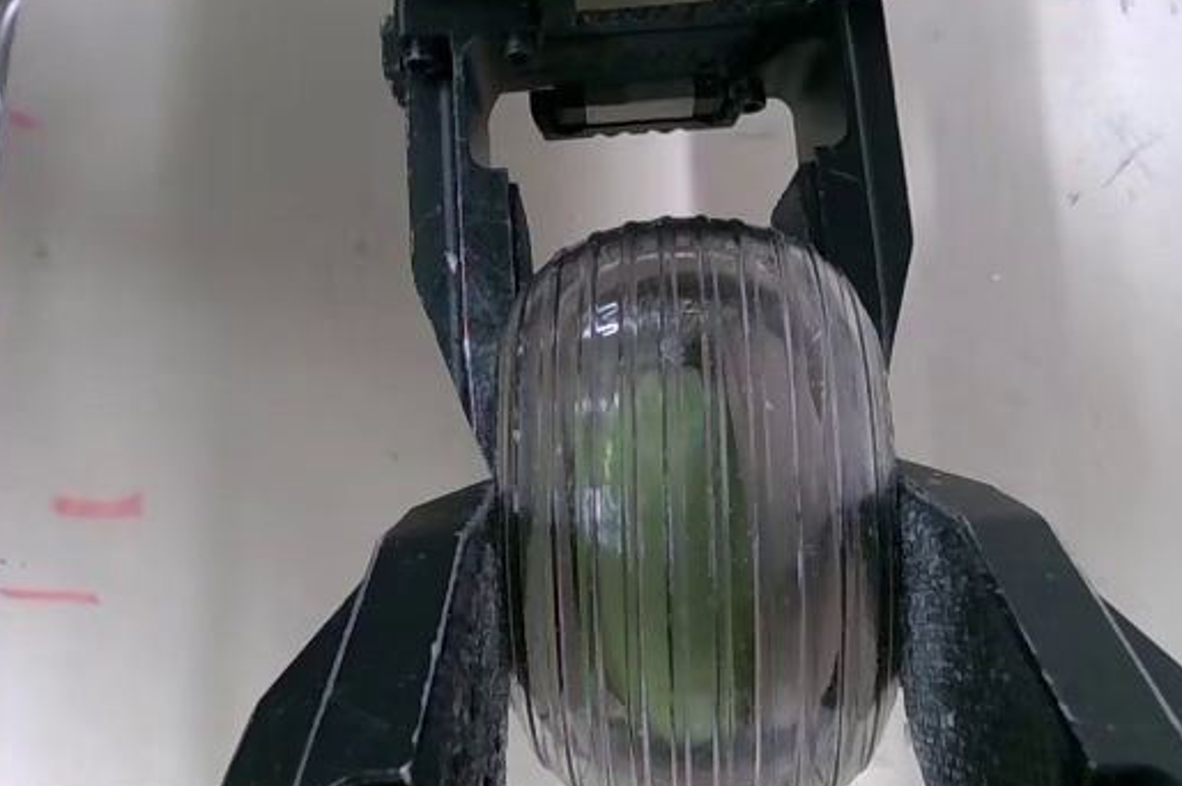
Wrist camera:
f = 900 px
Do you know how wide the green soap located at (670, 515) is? 1.6 cm
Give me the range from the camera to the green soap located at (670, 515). 8.3 cm
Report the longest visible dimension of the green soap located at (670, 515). 3.6 cm
